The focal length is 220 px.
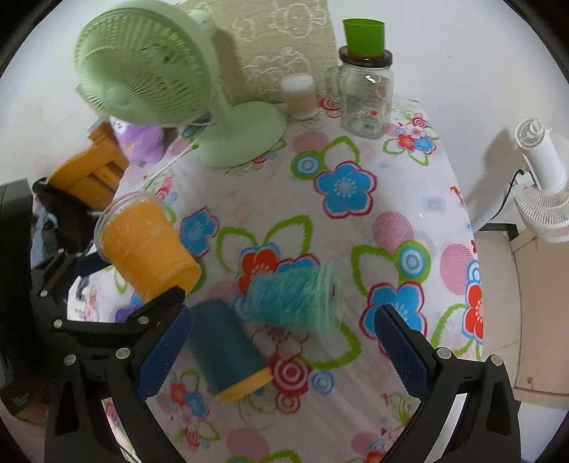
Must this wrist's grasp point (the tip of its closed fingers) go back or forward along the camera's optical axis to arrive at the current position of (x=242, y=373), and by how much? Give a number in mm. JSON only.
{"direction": "forward", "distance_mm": 47}

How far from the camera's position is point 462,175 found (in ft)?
1.621

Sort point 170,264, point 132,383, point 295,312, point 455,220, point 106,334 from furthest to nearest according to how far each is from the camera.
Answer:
point 455,220, point 295,312, point 170,264, point 106,334, point 132,383

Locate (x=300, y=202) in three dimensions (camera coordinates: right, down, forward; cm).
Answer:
(2.3, -5.4, 28.7)

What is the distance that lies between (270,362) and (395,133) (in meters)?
0.382

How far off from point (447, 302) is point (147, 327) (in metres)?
0.286

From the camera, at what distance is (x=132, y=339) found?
0.306 feet

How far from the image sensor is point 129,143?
35.7cm

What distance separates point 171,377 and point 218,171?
1.099 ft

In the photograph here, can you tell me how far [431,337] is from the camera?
0.186 metres

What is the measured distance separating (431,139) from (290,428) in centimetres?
46.4

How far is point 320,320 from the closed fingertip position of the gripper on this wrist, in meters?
0.056

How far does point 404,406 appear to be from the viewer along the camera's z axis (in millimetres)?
164

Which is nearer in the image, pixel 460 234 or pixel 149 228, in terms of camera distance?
pixel 149 228

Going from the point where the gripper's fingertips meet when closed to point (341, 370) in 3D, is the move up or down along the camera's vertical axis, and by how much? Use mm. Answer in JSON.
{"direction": "down", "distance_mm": 100}

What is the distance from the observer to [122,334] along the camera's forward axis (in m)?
0.091

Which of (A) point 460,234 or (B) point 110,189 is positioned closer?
(A) point 460,234

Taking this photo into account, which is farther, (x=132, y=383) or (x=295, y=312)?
(x=295, y=312)

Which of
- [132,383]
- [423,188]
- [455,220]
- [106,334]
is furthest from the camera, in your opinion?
[423,188]

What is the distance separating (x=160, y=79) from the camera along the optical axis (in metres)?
0.144

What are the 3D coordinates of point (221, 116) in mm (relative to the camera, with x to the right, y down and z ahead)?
(-104, -215, 316)

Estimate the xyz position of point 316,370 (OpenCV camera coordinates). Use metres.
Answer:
(0.036, 0.137, 0.208)

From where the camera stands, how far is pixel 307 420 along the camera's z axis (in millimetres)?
186

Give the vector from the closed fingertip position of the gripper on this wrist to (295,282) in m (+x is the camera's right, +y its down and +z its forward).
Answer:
(0.010, -0.003, 0.058)

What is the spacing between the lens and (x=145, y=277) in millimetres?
129

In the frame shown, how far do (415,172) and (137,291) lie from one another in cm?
35.3

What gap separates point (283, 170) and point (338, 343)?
24.6 cm
